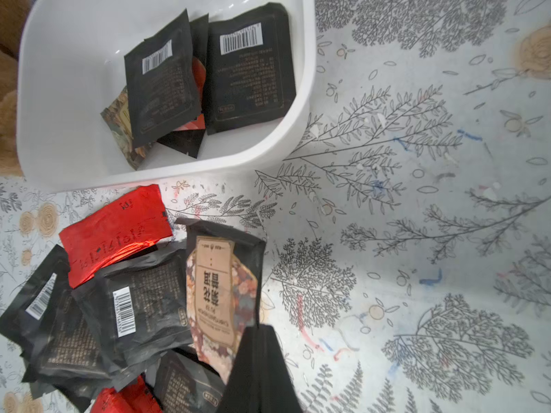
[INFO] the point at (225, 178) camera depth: 7.7 in
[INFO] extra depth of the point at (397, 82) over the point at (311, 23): 2.0 in
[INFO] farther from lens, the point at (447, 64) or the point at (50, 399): the point at (50, 399)
